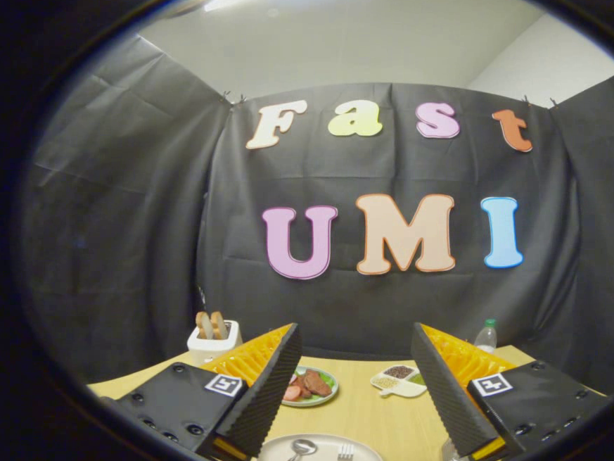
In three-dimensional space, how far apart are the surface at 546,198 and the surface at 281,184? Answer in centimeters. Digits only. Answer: 112.4
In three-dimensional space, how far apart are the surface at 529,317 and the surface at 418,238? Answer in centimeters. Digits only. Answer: 61.0
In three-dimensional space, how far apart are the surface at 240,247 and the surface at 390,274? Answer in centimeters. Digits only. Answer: 60.4
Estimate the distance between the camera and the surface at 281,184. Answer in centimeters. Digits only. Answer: 93.0
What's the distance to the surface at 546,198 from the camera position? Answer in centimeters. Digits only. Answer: 54.5
